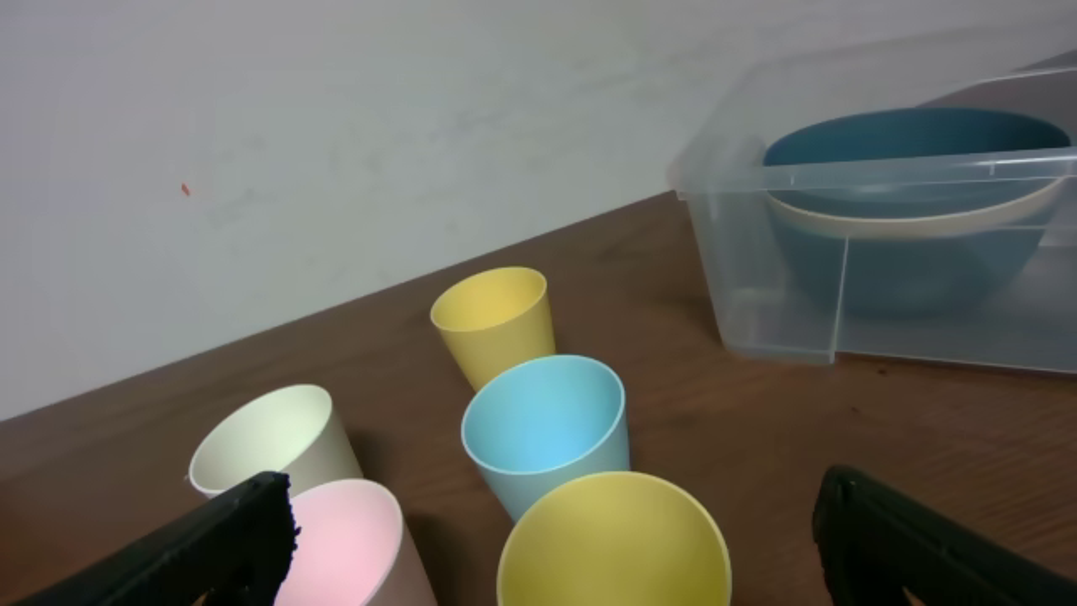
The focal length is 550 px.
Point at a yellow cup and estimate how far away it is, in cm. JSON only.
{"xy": [615, 544], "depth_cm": 21.4}
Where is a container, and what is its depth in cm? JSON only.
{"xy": [872, 169], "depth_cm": 25.7}
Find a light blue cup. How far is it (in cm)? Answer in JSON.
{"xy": [544, 430], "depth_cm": 29.6}
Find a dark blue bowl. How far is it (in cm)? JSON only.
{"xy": [906, 276], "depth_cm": 28.7}
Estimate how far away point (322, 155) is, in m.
0.544
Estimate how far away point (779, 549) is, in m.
0.250
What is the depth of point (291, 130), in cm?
52.8
